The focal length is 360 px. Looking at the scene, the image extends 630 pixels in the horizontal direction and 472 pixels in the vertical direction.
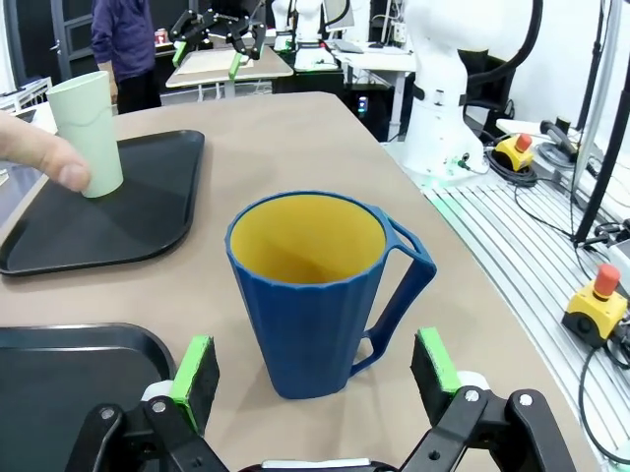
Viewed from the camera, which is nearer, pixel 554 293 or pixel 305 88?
pixel 554 293

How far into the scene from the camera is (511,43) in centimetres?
232.8

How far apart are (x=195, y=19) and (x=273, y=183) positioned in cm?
31.2

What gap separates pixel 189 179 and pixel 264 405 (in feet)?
1.08

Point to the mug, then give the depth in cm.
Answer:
[320,289], 13.9 cm

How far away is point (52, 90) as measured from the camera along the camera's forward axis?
0.32m

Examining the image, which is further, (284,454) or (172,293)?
(172,293)

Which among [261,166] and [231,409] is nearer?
[231,409]

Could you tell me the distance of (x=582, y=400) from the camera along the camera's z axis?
0.32 meters

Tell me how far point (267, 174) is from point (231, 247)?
0.32 meters

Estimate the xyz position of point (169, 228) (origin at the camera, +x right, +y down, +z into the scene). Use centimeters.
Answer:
(-15.4, -1.4, 36.0)

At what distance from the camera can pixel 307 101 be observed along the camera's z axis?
2.432ft

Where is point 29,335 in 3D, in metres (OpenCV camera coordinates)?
(-0.243, 0.080, 0.226)

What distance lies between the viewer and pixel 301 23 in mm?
1589

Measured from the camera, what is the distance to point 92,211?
38.9 cm

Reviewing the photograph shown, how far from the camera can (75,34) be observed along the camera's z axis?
127.00 inches

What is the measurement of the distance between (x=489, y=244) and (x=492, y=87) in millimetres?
2402

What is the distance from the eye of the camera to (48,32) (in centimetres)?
303.5
